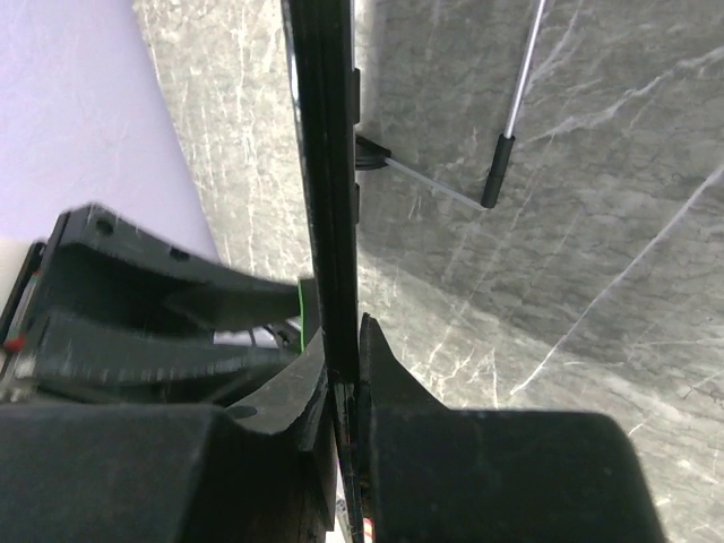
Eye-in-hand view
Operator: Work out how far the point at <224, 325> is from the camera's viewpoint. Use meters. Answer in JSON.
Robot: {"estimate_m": 0.234}
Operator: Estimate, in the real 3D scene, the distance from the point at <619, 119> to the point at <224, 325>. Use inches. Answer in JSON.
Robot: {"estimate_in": 9.3}
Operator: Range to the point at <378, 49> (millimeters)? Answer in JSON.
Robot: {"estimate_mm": 328}
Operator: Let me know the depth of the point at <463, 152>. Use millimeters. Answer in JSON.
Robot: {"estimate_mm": 317}
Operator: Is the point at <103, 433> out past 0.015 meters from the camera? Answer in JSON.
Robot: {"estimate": true}
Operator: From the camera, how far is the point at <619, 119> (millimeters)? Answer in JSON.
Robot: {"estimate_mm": 233}
